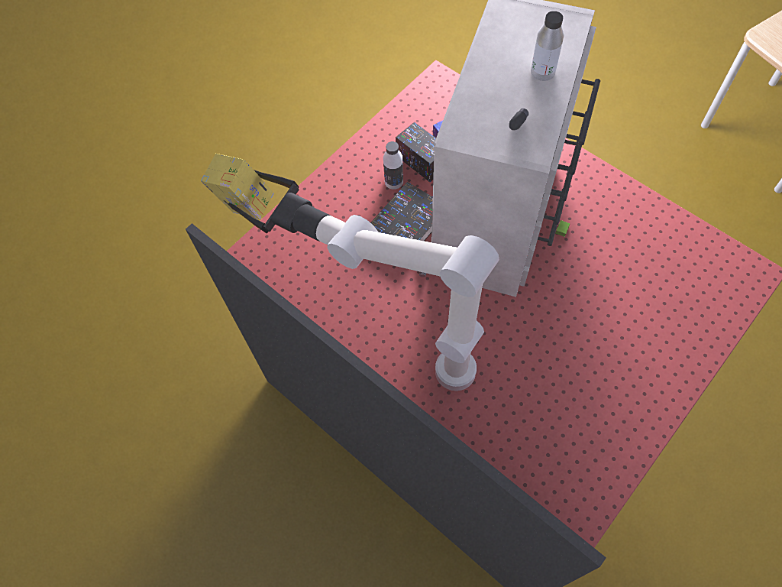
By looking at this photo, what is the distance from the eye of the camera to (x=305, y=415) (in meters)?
2.370

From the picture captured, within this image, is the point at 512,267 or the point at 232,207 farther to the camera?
the point at 512,267

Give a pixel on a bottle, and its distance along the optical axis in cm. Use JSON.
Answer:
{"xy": [547, 47], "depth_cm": 126.3}

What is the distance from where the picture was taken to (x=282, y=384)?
7.351 feet

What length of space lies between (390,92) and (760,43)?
1374mm

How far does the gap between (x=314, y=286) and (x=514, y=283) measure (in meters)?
0.463

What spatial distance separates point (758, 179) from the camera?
107.59 inches

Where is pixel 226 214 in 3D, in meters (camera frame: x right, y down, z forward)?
(-0.629, -0.302, 2.745)

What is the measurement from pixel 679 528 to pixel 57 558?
1890mm

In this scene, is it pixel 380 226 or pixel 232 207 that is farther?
pixel 380 226

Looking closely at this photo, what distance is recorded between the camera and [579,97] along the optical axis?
2.949 meters

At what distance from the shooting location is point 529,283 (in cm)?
166.9

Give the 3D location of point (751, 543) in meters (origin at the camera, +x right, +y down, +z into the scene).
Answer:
(1.073, 0.746, 2.141)

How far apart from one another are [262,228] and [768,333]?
1.878 m

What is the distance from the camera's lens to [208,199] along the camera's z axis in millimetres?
2779

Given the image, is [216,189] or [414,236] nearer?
[216,189]

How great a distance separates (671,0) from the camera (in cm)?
318.4

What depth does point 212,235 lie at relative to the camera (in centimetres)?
270.5
